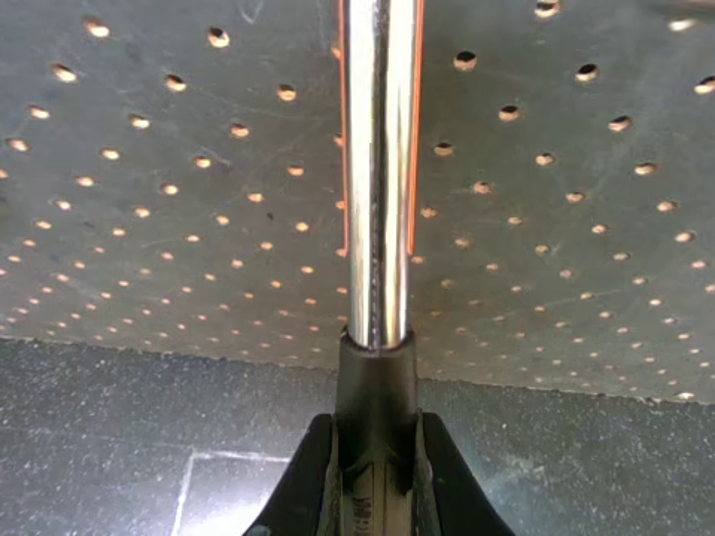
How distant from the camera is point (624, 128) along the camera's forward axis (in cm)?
10.4

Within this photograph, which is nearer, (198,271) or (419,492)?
(419,492)

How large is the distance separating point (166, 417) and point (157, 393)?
0.55 inches

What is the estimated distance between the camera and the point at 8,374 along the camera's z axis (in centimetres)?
27.3

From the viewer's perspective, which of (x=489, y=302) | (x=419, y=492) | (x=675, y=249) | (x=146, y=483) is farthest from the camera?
(x=146, y=483)

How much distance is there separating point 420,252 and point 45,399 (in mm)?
232

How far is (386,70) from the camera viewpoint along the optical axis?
0.062m

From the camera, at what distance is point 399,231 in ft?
0.240

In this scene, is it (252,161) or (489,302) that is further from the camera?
(489,302)

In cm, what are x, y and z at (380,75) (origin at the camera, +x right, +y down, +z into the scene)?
(0.3, -2.5, 6.2)

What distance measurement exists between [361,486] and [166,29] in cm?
9.8

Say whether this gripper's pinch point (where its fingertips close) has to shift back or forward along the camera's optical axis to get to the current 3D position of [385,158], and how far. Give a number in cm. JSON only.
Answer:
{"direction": "back", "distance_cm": 3.2}

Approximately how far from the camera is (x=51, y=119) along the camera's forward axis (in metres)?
0.128

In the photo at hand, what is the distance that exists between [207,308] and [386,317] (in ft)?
0.510

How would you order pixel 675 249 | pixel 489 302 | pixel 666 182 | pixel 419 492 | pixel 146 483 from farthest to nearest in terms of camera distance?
1. pixel 146 483
2. pixel 489 302
3. pixel 675 249
4. pixel 666 182
5. pixel 419 492

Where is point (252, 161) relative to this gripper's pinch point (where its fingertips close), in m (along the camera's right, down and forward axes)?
(-0.032, -0.060, 0.032)

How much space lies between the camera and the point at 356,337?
3.27 inches

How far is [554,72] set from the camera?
9.5 cm

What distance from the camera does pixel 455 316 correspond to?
0.196 m

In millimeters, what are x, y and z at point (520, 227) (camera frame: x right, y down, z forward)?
(48, -12, 140)

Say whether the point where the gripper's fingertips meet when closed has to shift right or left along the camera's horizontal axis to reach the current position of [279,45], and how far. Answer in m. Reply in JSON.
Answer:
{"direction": "left", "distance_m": 0.020}

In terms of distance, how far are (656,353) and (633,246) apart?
9.3 cm

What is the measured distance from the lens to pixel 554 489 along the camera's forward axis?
0.810ft

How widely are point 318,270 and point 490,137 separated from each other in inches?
3.36

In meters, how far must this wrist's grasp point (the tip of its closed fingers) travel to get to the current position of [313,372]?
0.174

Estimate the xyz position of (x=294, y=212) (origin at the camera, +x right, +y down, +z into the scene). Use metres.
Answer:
(-0.019, -0.017, 0.148)

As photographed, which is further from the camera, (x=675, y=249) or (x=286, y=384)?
(x=286, y=384)
